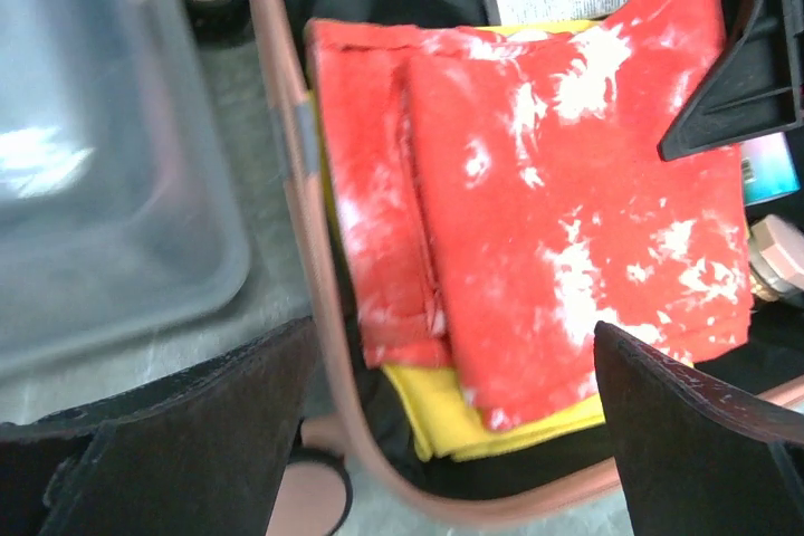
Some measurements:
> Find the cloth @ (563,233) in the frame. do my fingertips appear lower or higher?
lower
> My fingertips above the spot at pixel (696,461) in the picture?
yes
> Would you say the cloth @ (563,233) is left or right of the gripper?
right
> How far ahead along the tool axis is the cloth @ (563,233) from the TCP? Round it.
about 13 cm
